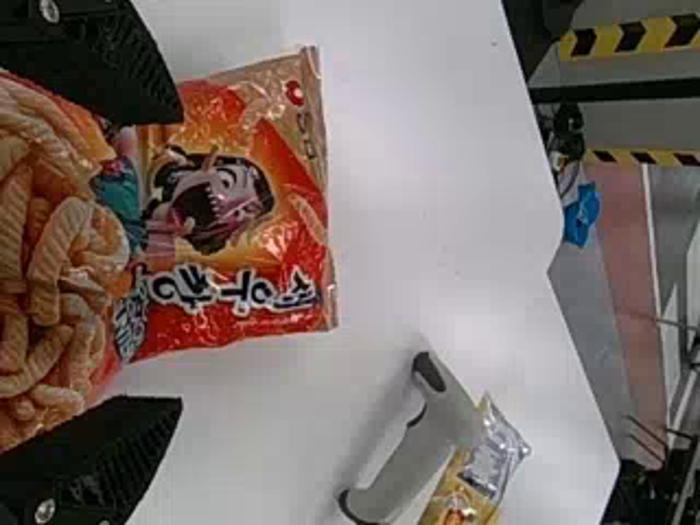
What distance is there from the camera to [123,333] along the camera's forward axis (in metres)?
0.213

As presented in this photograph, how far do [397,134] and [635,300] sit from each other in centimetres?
432.1

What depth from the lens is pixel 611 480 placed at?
135.6cm

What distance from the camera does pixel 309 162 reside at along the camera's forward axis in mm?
259

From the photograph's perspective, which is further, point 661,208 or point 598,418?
point 661,208

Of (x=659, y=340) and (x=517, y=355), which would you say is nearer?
(x=517, y=355)

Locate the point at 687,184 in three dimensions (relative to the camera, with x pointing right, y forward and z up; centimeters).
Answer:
(334.6, 458.5, 77.1)

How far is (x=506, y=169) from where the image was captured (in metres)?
0.524

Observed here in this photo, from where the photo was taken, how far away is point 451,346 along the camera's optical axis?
51.5 cm

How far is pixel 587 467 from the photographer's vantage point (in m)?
1.111

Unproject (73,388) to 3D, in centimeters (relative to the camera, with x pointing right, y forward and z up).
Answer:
(-11.0, 19.0, -5.0)

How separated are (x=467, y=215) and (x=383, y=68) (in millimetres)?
184

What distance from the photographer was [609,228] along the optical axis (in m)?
3.123

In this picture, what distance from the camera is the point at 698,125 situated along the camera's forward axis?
2.003 m

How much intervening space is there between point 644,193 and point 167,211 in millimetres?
4118

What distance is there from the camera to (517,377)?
72.1 centimetres

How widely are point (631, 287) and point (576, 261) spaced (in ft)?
4.554

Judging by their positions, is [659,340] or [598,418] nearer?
[598,418]

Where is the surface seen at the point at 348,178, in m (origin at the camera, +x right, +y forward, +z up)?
(-0.001, 0.361, 0.064)

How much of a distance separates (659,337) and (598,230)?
9.001 ft

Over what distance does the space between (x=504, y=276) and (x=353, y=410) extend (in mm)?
265

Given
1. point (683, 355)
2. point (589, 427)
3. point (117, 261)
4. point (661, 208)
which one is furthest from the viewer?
point (683, 355)

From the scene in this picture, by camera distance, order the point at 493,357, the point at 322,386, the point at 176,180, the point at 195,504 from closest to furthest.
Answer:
1. the point at 176,180
2. the point at 195,504
3. the point at 322,386
4. the point at 493,357
